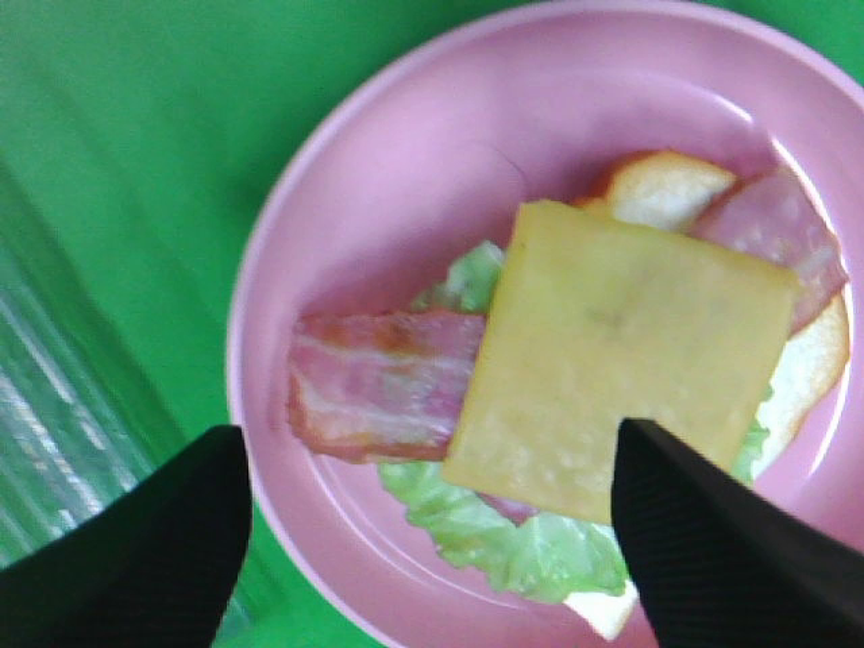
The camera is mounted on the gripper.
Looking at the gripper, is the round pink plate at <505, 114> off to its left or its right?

right

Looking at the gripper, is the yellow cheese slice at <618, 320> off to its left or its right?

right

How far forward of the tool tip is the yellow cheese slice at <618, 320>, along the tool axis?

6.6 centimeters

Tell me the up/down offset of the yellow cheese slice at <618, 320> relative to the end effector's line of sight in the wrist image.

0.1 centimeters up

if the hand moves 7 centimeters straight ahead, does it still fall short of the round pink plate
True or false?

true

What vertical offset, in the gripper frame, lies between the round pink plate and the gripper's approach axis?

5.3 centimeters up

